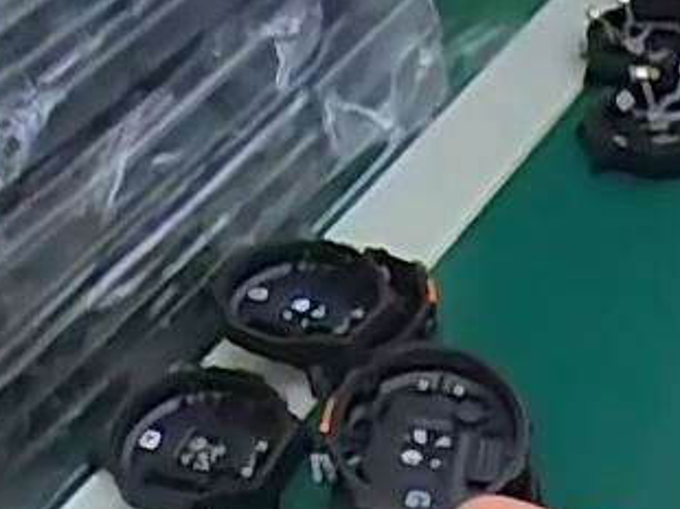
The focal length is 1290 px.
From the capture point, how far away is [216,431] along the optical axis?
357 mm

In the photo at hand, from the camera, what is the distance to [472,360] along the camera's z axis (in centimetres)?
32.3

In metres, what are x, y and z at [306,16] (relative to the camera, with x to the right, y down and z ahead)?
(-0.010, -0.074, 0.404)

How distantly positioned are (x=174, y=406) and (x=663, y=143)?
0.630ft

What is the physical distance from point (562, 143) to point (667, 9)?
0.10 meters

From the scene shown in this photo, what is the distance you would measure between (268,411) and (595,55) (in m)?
0.21

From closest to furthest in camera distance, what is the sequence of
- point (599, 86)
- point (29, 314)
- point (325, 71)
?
point (29, 314)
point (325, 71)
point (599, 86)

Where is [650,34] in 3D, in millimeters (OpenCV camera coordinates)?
(121, -86, 504)

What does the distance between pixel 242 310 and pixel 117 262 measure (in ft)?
0.14

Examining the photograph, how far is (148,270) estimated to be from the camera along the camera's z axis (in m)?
0.37

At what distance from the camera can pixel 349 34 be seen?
1.516 ft

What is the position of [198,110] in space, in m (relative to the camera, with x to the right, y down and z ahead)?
(-0.040, -0.041, 0.372)

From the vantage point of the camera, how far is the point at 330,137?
1.436ft

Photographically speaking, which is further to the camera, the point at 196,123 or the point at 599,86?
the point at 599,86

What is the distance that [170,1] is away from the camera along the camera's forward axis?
35.9 centimetres

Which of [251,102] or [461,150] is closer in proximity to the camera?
[251,102]

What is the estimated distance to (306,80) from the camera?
0.41m

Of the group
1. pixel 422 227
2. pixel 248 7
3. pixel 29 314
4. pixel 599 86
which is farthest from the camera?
pixel 422 227

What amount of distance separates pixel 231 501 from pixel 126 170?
9.6 centimetres

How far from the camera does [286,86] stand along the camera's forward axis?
1.296ft

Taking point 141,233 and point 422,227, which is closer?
point 141,233

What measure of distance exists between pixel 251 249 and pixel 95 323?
62 millimetres

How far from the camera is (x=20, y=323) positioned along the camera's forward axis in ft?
1.11
